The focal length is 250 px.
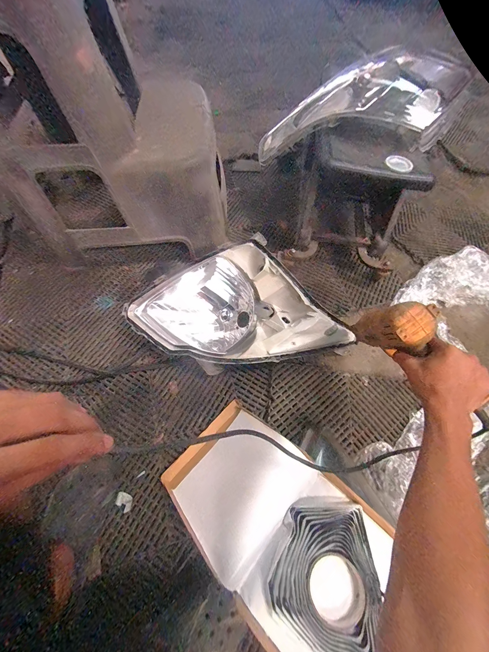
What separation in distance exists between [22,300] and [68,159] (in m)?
0.434

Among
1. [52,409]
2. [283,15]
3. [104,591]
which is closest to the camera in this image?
[52,409]

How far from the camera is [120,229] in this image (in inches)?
25.82

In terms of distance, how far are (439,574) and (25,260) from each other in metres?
1.060

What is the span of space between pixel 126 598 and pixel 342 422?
0.531 m

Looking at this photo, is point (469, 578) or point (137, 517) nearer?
point (469, 578)

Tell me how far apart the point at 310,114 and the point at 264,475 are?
76.3 cm

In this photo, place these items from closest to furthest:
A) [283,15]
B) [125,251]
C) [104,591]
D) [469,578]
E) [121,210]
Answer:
[469,578] → [104,591] → [121,210] → [125,251] → [283,15]

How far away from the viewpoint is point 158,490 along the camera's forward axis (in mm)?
553

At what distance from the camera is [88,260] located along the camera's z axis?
2.570 ft

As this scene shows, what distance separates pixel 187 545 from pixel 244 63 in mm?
1851

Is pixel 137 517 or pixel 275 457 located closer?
pixel 275 457

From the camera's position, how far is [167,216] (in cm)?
64.9

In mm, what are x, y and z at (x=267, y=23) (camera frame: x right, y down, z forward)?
(119, -1568, 1314)

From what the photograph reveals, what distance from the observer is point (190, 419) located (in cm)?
61.4

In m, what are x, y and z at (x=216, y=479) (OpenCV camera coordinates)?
(-0.056, 0.299, 0.497)

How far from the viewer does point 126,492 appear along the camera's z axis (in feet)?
1.762

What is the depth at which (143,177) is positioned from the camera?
57.0cm

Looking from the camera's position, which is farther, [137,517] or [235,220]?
[235,220]

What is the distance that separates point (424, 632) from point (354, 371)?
1.676 feet

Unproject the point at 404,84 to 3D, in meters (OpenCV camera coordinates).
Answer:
(0.323, -0.487, 0.511)

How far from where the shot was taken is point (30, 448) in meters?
0.168

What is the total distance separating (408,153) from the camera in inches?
22.07
